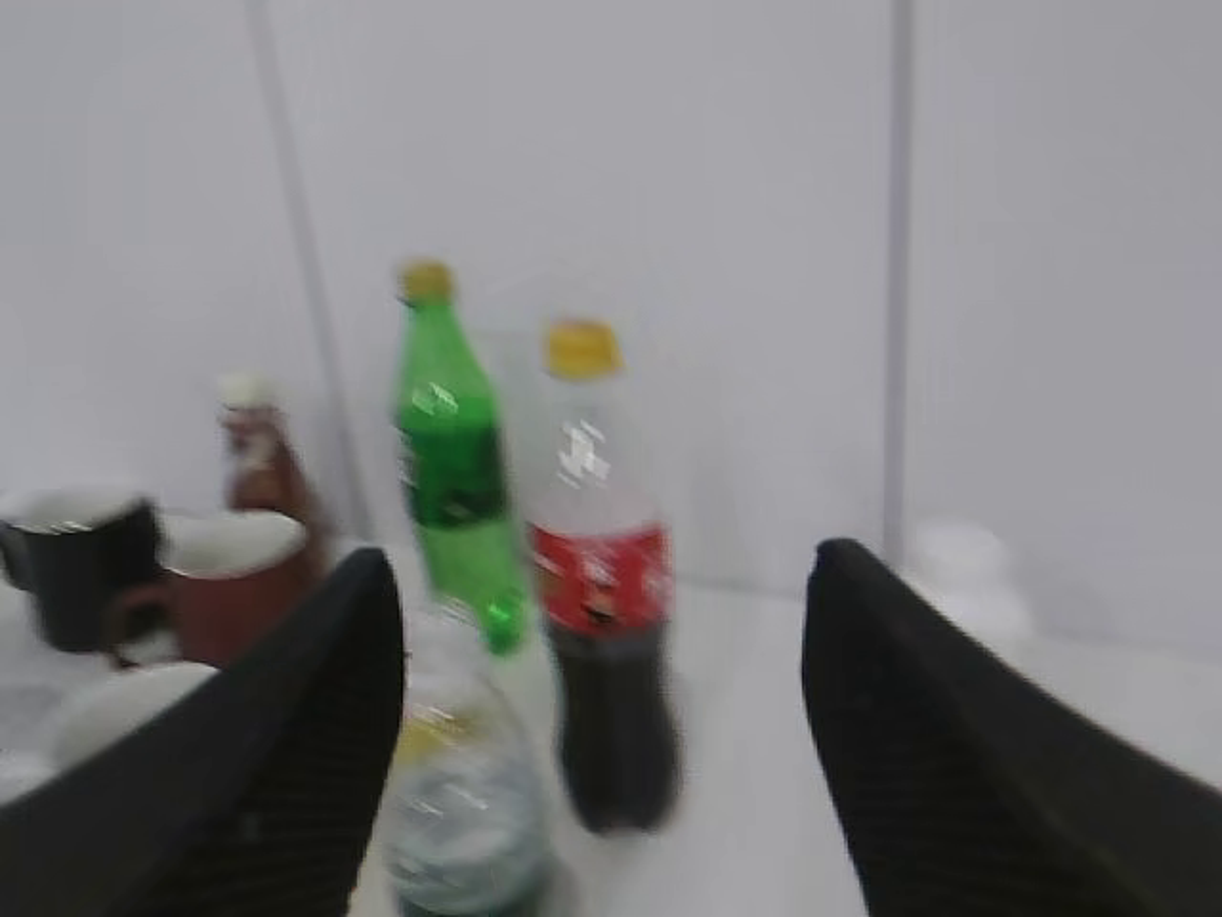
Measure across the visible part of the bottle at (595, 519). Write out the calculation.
Actual size ~ 22.9 cm
Edge pixels: (569, 322), (638, 828)
Apparent size = sqrt((638 - 569)**2 + (828 - 322)**2) = 511 px
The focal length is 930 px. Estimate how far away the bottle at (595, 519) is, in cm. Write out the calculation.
Distance from the camera = focal length * actual size / apparent size = 930 * 22.9 / 511 = 41.7 cm
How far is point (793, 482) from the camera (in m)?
0.58
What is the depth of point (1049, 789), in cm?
6.9
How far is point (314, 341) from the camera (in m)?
0.67
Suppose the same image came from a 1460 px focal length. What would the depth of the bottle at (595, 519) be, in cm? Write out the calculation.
Distance from the camera = focal length * actual size / apparent size = 1460 * 22.9 / 511 = 65.4 cm
